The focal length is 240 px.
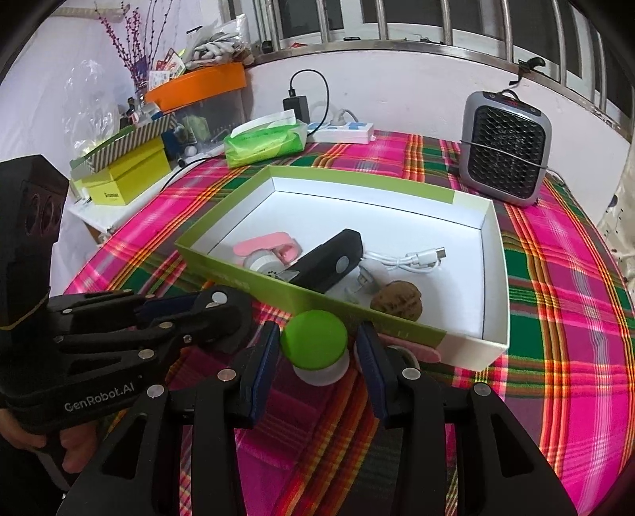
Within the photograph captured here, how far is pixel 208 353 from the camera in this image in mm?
146

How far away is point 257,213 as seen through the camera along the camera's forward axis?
254 mm

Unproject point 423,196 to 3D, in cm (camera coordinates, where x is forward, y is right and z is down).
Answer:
(20.6, 10.0, -6.5)

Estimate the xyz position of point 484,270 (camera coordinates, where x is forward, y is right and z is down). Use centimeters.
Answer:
(16.4, 13.7, 0.4)

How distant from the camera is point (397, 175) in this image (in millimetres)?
289

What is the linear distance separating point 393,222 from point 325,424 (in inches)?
6.95

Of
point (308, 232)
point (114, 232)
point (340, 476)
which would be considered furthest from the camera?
point (114, 232)

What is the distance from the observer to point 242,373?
0.078m

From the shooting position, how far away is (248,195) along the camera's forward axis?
0.247 meters

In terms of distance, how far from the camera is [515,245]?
0.595 feet

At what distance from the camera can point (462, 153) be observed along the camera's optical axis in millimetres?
241

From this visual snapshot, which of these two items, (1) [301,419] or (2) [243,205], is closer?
(1) [301,419]

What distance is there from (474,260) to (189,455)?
0.812 ft

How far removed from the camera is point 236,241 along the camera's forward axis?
225 mm

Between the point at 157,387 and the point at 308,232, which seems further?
the point at 308,232

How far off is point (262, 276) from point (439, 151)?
400 mm

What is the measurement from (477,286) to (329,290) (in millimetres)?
113
